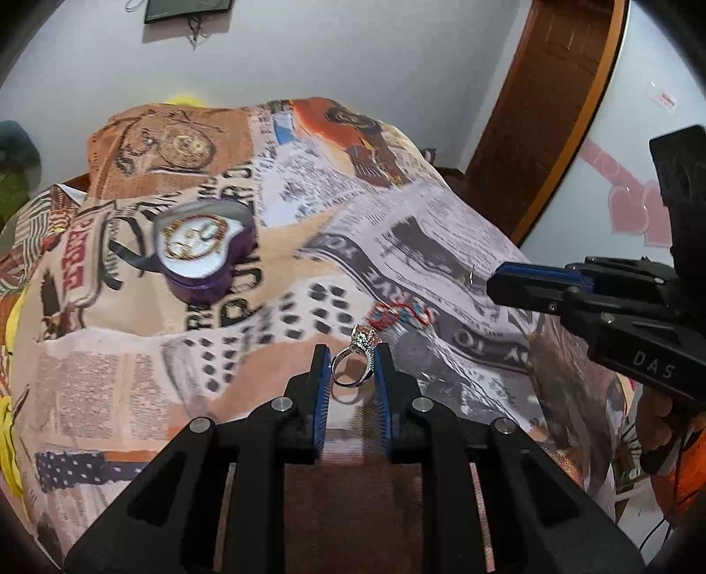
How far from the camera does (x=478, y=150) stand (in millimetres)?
1831

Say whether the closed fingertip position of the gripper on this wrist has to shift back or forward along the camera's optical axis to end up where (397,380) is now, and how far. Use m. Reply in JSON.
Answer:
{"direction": "back", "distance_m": 0.036}

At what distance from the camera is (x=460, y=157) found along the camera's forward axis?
2017 mm

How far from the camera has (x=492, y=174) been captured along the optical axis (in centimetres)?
177.8

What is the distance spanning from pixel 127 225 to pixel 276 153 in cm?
24.8

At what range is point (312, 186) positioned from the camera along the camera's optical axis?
0.323 m

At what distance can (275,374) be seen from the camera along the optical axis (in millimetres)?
137

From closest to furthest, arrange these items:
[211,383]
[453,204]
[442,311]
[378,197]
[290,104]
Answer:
[211,383] < [442,311] < [378,197] < [453,204] < [290,104]

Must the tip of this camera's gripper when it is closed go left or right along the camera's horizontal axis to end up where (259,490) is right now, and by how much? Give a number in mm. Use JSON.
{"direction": "left", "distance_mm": 21}

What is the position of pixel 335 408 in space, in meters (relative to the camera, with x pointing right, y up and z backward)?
(-0.009, -0.063, -0.129)

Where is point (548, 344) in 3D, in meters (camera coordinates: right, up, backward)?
(0.177, -0.055, -0.197)

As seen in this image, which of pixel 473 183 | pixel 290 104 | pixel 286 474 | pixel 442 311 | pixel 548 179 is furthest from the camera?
pixel 473 183

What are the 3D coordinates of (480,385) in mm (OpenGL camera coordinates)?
(76, -61, -143)

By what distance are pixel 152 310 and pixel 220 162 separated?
0.395 metres

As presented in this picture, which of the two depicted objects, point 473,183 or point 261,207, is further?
point 473,183

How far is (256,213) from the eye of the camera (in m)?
0.274

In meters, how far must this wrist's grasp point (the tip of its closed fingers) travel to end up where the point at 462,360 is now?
0.079

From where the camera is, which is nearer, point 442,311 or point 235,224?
point 442,311

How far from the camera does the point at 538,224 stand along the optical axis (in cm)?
105.3

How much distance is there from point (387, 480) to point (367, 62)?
1656 millimetres

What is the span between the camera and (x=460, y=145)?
1899mm

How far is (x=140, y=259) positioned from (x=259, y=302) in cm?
13.6

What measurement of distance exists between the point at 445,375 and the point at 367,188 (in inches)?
9.51

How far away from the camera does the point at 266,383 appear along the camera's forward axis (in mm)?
133

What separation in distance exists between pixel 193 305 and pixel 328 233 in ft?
0.433

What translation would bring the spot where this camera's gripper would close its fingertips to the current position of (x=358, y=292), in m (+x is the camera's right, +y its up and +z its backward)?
(0.003, 0.029, -0.059)

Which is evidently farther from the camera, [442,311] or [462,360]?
[442,311]
